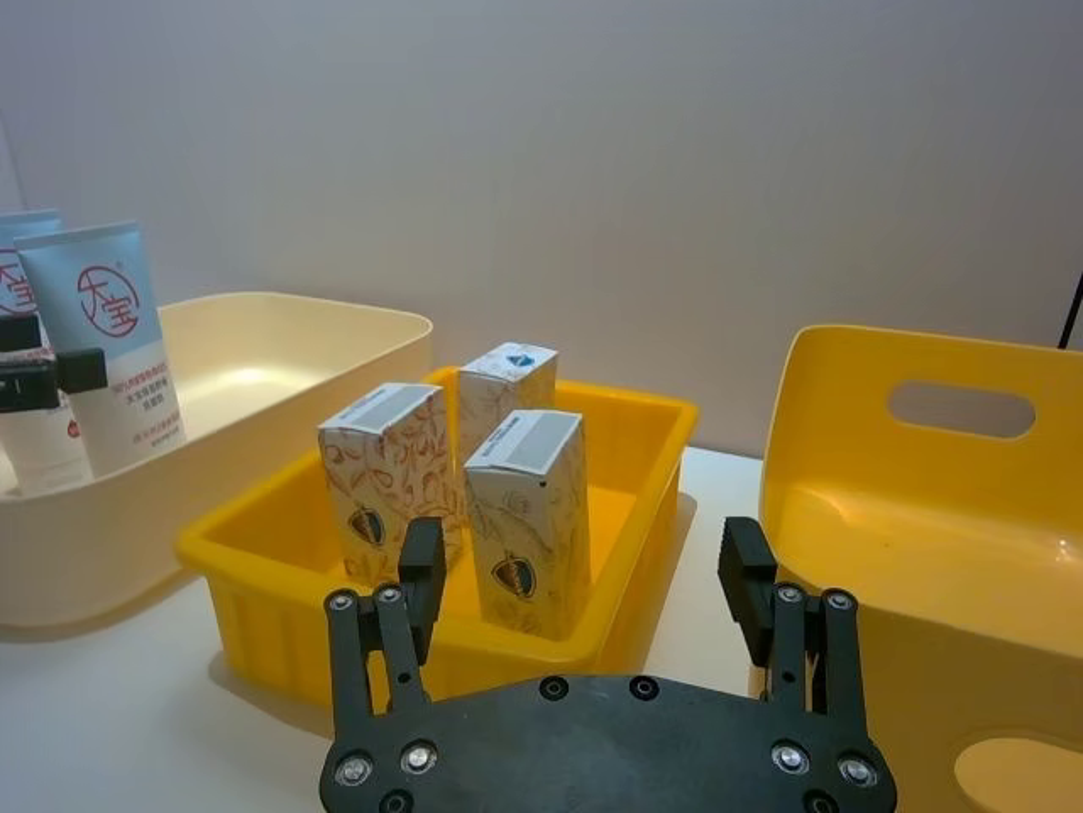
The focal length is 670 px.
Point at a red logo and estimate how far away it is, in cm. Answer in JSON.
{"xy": [110, 300], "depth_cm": 34.8}
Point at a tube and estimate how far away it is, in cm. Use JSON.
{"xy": [88, 275], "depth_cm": 33.8}
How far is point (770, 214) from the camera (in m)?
0.444
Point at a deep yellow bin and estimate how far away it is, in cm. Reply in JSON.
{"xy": [254, 576], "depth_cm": 24.9}
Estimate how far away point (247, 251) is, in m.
0.633
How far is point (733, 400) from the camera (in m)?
0.502
